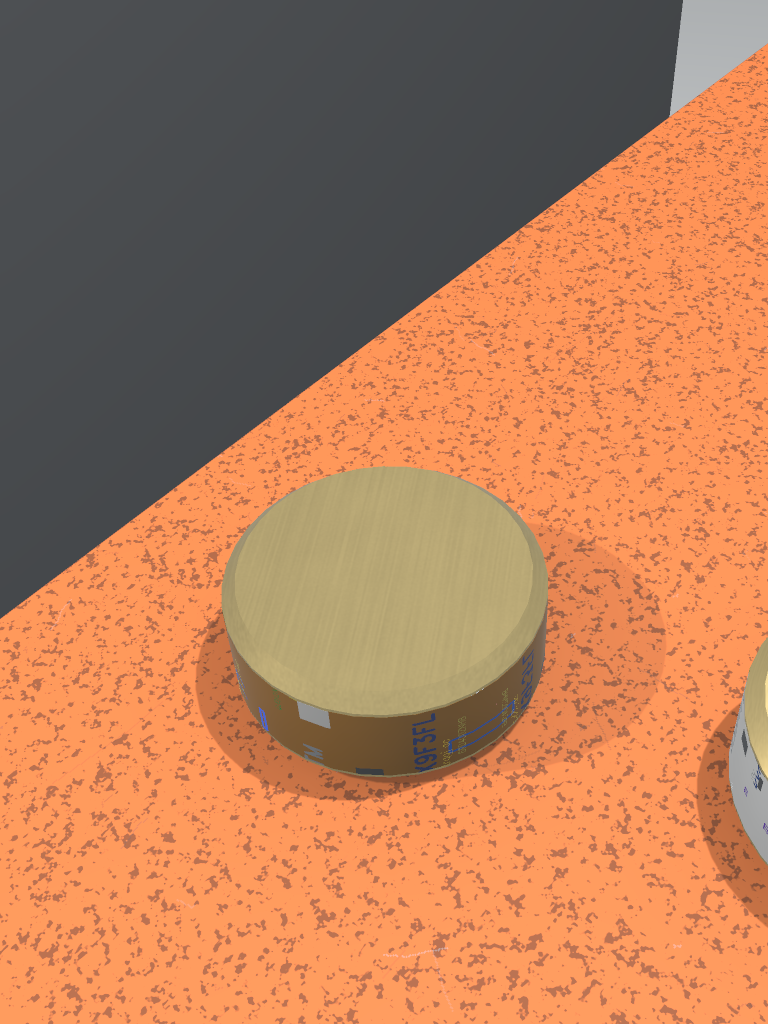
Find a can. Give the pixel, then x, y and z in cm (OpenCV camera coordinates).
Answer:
(387,620), at (0.1, 2.7, 31.8)

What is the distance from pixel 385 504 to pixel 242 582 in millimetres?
45

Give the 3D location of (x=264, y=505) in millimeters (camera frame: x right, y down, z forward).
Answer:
(-37, -2, 398)

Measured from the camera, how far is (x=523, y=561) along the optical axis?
329 millimetres

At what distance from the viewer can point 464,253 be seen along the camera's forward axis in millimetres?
966

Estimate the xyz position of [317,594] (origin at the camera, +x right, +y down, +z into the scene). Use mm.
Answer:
(-17, 21, 325)

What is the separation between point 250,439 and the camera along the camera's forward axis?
1.376ft

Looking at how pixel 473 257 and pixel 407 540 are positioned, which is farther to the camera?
pixel 473 257

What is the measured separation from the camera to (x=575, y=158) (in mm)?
1028

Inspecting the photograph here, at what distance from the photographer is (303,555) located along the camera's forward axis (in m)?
0.34

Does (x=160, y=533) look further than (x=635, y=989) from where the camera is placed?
Yes

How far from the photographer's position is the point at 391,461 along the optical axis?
409 millimetres

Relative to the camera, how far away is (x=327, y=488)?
0.35 metres

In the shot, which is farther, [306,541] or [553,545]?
[553,545]

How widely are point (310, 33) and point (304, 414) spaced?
39.2 cm

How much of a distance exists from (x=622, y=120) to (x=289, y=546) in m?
0.82

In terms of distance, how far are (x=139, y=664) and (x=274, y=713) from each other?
5.5cm

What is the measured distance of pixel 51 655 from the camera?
36.1cm
